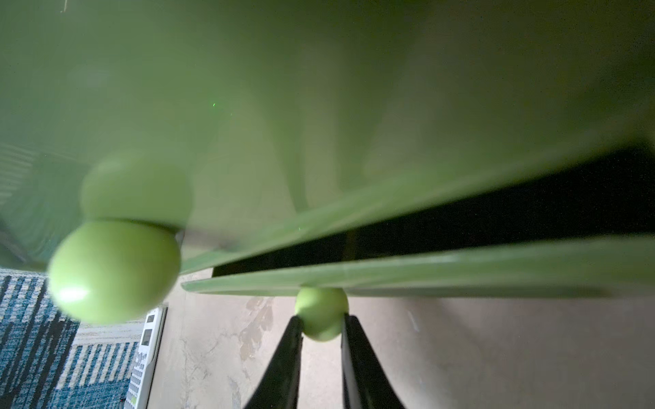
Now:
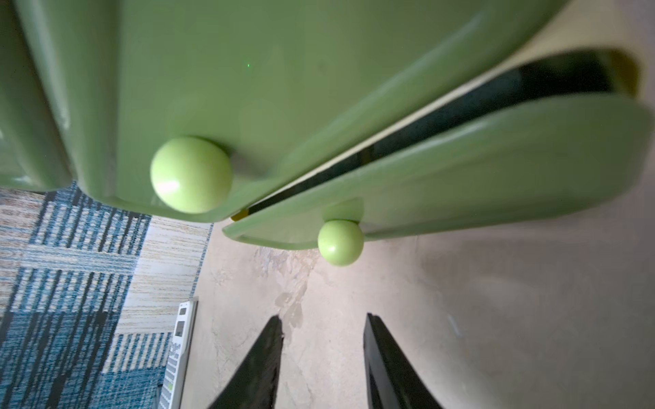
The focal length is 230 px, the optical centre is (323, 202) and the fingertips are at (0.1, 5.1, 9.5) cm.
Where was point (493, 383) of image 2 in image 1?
[446, 375]
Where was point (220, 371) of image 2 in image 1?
[188, 380]
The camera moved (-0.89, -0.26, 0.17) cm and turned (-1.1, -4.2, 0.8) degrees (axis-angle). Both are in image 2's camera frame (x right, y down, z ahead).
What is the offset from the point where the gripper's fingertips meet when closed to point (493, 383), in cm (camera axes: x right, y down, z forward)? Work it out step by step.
In image 1: (446, 375)
Lens distortion: small
Without the rotation = (446, 375) rotated by (1.1, 4.2, -0.8) degrees = (469, 374)
Shift in x = 469 − 493 = -24 px
Pixels from centre = 469 − 323 = 146 px
Depth = (focal length × move right − pixels from centre × move ahead) ÷ shift = (230 × (-0.89) − 146 × 0.17) ÷ (-24) = (-204.7 − 24.82) ÷ (-24) = -229.52 ÷ (-24) = 9.6 cm
Right of the camera ≈ 7.1 cm
Down from the camera ≈ 7.1 cm
From the fingertips = (right, down, depth) − fingertips = (7.1, 7.1, 9.6) − (0.1, 5.1, 9.5) = (7.0, 2.0, 0.1) cm
Between the fingers? no
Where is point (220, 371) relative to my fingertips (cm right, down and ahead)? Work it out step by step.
In image 1: (188, 380)
Lens distortion: small
Without the rotation = (188, 380) rotated by (1.1, 4.2, -0.8) degrees = (214, 368)
Shift in x = 214 − 220 = -6 px, too small to triangulate
Estimated depth ≈ 28.4 cm
Right of the camera ≈ -12.7 cm
Down from the camera ≈ 19.5 cm
From the fingertips = (right, down, depth) − fingertips = (-12.7, 19.5, 28.4) − (0.1, 5.1, 9.5) = (-12.8, 14.4, 18.9) cm
Between the fingers? no
